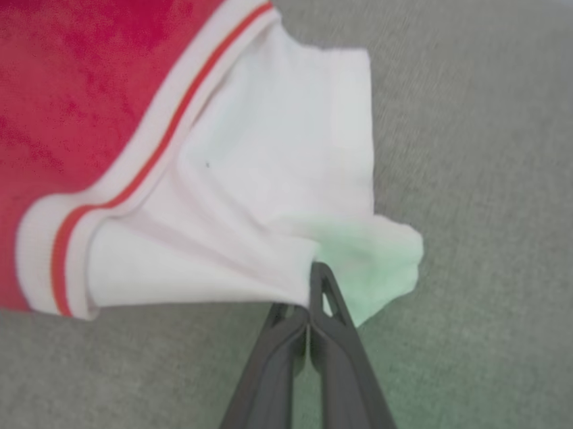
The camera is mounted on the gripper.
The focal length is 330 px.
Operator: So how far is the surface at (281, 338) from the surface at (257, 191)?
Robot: They're about 5.6cm apart.
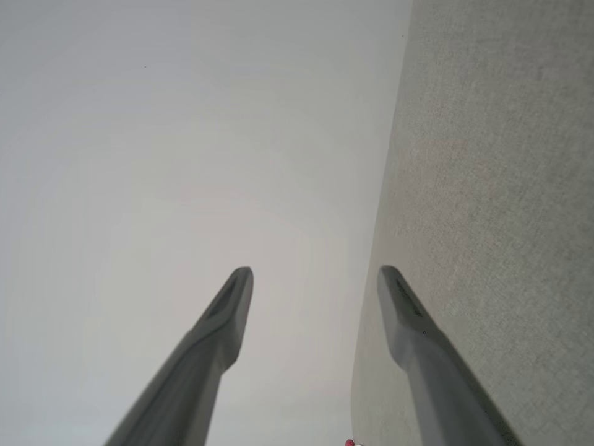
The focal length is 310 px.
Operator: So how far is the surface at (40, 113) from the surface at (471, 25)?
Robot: They're about 58.6cm apart.
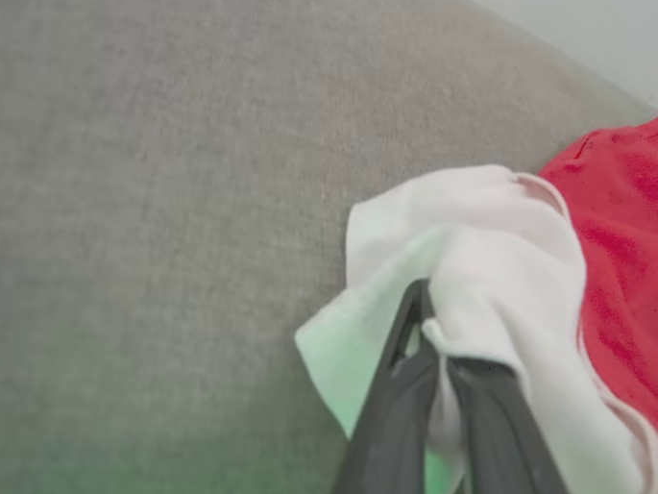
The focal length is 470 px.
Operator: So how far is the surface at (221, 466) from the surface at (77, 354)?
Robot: They're about 3.7cm apart.
